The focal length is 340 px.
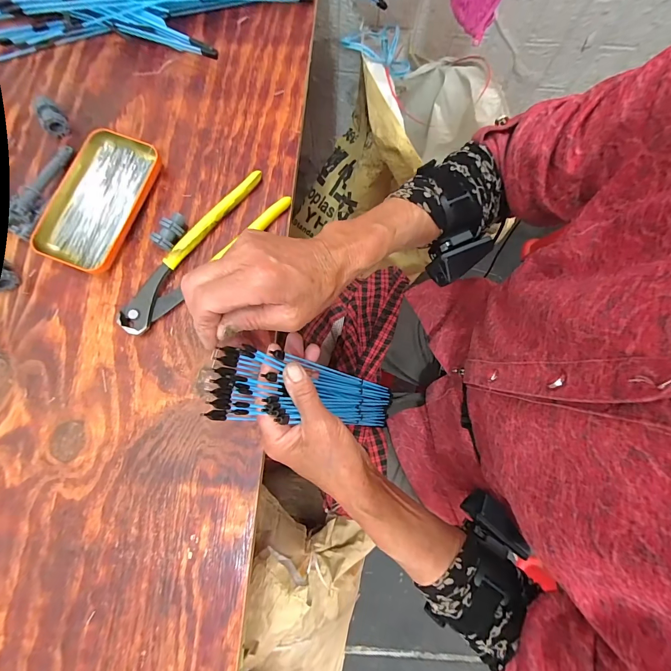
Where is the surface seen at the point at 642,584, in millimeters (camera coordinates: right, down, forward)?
(142, 115, 159)

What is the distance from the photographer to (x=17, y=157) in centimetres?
38.1

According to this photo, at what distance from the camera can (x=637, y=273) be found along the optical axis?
0.18 meters

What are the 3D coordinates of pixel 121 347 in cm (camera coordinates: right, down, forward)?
(-21.0, 1.1, 33.6)

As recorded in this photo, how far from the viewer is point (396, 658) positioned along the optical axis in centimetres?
100.2

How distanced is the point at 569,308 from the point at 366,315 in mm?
342

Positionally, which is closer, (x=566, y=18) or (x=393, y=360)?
(x=393, y=360)

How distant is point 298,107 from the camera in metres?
0.39

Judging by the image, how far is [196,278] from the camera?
250mm

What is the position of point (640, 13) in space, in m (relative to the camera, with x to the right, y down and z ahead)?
(0.595, -0.628, 0.668)

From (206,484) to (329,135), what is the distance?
1.00m

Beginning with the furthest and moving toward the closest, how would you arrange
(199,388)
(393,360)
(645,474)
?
(393,360), (199,388), (645,474)

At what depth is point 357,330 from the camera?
0.54 m

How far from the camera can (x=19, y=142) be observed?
1.247 feet

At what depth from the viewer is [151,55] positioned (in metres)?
0.40

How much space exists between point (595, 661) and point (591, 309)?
21.4 centimetres

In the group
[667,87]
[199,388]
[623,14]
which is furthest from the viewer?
[623,14]

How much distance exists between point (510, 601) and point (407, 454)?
0.724 ft

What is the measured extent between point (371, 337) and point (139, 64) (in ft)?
1.47

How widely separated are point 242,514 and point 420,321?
363 millimetres

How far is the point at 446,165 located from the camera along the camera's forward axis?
1.059ft

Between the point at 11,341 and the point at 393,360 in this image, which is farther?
the point at 393,360

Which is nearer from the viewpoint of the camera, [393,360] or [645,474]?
[645,474]
